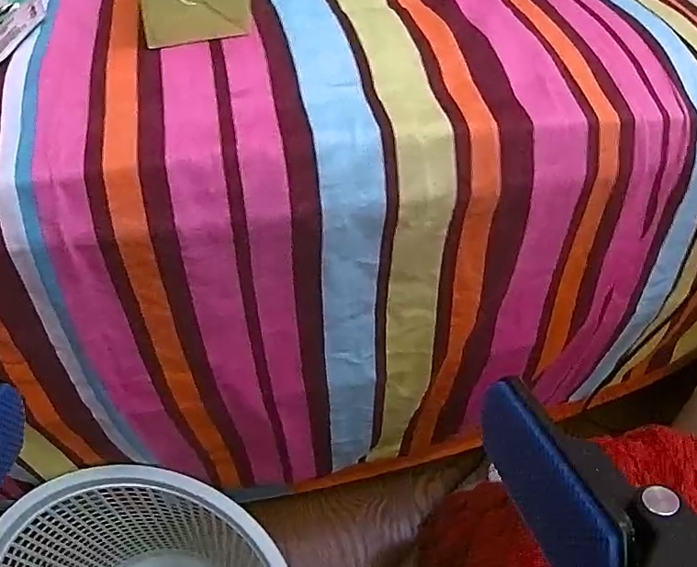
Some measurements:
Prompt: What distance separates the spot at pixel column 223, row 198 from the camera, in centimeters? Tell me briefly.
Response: Looks like 24.7 centimeters.

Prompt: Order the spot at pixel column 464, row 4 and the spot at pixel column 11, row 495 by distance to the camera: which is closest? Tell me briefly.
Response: Looks like the spot at pixel column 464, row 4.

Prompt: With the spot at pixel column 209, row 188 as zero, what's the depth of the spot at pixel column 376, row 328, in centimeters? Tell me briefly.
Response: It's 8.9 centimeters deeper.

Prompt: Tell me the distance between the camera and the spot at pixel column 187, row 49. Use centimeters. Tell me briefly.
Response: It's roughly 26.7 centimeters from the lens.

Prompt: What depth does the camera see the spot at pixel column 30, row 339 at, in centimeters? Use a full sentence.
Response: The spot at pixel column 30, row 339 sits about 27.4 centimeters away.

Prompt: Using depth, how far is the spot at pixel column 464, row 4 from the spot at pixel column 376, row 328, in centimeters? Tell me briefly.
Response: 21.1 centimeters

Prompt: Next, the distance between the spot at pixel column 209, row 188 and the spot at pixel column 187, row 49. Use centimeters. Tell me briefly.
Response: About 8.6 centimeters apart.

